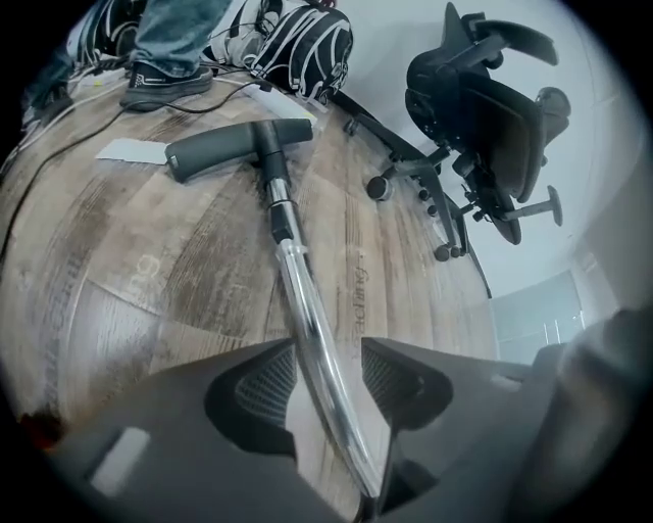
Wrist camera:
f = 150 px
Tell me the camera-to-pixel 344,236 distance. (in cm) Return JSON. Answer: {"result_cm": 26.8}
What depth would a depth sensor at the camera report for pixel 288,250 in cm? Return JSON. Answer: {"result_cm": 16.1}
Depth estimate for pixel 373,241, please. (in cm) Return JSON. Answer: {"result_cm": 31.8}
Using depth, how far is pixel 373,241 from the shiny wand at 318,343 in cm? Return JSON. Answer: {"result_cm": 24.3}
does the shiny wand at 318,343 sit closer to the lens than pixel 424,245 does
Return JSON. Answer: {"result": true}
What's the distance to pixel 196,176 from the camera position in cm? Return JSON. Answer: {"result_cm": 14.9}
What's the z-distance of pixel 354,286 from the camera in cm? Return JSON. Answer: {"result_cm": 23.9}
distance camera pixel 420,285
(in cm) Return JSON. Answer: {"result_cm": 38.6}
